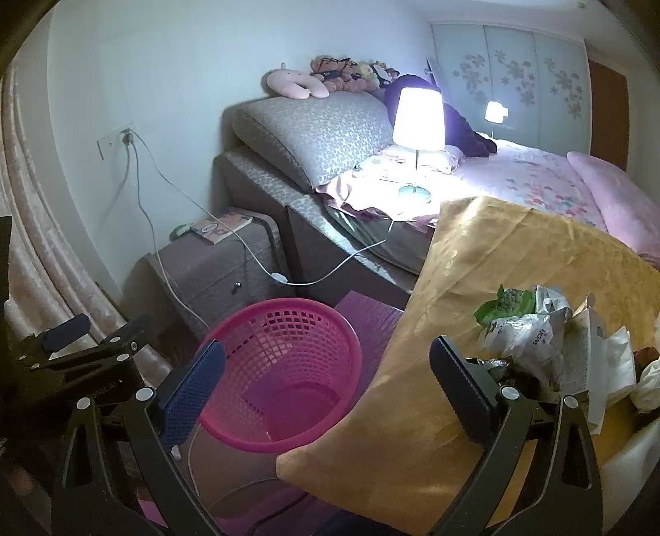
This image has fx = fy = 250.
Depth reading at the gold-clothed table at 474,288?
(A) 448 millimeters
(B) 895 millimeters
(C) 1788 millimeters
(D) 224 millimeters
(D)
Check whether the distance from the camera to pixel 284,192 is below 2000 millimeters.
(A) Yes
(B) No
(A)
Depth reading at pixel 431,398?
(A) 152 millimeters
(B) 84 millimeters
(A)
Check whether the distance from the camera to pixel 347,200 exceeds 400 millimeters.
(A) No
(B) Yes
(B)
